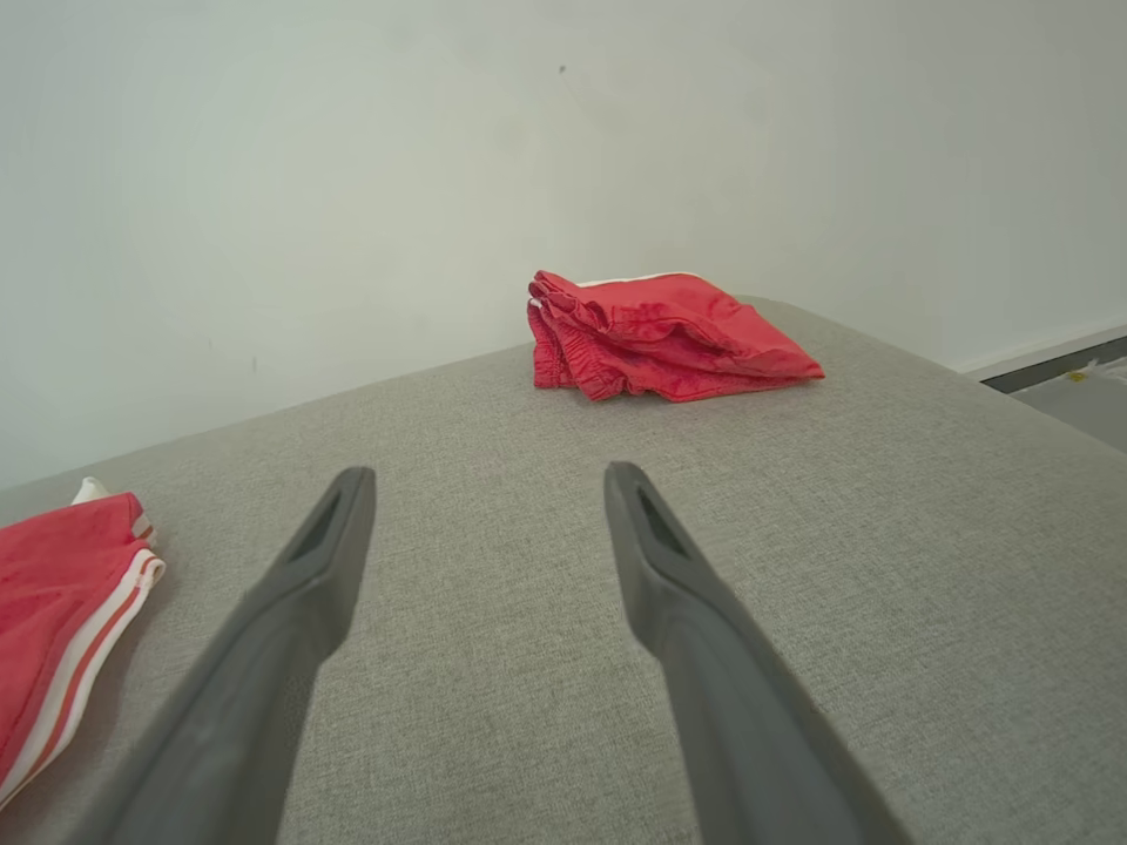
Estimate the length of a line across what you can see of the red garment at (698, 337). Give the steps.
Real span: about 16.5 cm
Edge pixels: (534, 335), (790, 339)
Apparent span = sqrt((790 - 534)^2 + (339 - 335)^2) = 256 px
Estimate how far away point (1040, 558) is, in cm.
21.6
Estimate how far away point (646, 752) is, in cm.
18.4
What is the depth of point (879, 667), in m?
0.192
